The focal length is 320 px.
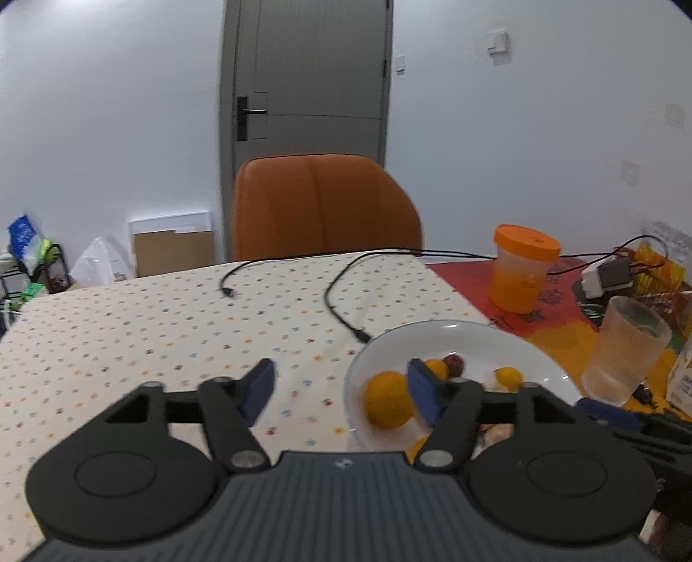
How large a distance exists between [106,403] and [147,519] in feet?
0.891

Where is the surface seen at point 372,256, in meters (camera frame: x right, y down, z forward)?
(0.048, -0.054, 0.533)

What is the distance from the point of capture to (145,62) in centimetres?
103.5

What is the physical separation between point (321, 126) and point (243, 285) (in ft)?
4.386

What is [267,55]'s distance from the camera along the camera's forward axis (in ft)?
4.022

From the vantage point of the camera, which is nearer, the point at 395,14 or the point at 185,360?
the point at 185,360

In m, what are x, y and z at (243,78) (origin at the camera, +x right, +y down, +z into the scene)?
(-0.477, -1.008, 1.248)

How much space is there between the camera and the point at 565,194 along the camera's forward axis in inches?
27.23

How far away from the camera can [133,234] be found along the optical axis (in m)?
1.368

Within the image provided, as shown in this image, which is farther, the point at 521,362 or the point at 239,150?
the point at 239,150

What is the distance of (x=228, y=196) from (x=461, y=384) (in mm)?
1601

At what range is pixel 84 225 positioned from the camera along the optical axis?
1.264 meters

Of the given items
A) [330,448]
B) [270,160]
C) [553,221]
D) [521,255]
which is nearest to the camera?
[330,448]

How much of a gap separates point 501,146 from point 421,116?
53.1 cm

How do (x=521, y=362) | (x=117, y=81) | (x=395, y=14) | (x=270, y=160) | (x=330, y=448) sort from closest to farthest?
1. (x=330, y=448)
2. (x=521, y=362)
3. (x=270, y=160)
4. (x=117, y=81)
5. (x=395, y=14)

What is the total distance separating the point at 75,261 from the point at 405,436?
1890 millimetres

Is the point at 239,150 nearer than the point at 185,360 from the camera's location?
No

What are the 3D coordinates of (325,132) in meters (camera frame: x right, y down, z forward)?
(-0.089, -0.798, 1.509)

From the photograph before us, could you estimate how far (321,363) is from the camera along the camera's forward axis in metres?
0.302

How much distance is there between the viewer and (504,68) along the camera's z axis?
2.501 ft

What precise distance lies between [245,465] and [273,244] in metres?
0.529

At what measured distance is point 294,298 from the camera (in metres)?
0.406

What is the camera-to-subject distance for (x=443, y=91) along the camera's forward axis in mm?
1085
